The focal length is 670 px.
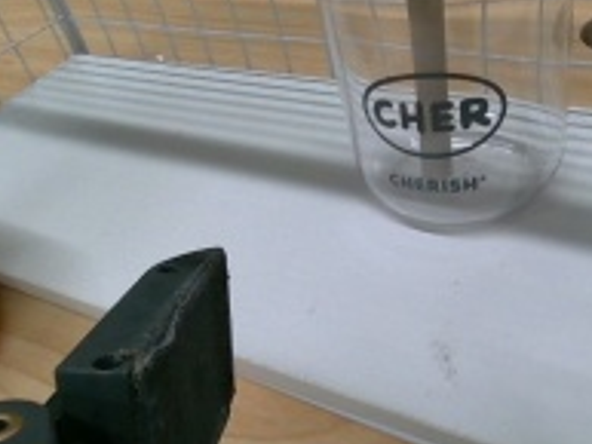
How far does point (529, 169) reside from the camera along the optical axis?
0.648ft

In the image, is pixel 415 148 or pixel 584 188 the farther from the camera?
pixel 584 188

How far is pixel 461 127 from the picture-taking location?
0.599ft

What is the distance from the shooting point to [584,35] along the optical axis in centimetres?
32.7

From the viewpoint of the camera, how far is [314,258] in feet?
0.738

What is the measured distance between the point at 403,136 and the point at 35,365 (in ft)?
0.505

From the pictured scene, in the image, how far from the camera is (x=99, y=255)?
25.9 cm

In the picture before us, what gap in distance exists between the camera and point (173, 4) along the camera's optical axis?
48.6 centimetres

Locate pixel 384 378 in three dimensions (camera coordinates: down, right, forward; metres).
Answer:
(0.043, 0.025, 0.180)

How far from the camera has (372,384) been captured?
180 millimetres

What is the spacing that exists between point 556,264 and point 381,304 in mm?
55

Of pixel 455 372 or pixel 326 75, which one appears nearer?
pixel 455 372

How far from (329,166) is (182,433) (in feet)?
0.629

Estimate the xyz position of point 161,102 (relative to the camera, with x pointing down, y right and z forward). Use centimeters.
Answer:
(-5.8, -6.5, 34.3)

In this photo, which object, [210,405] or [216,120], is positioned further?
[216,120]

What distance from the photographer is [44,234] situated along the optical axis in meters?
0.279

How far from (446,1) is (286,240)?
0.104 m

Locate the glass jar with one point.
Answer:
[449,78]
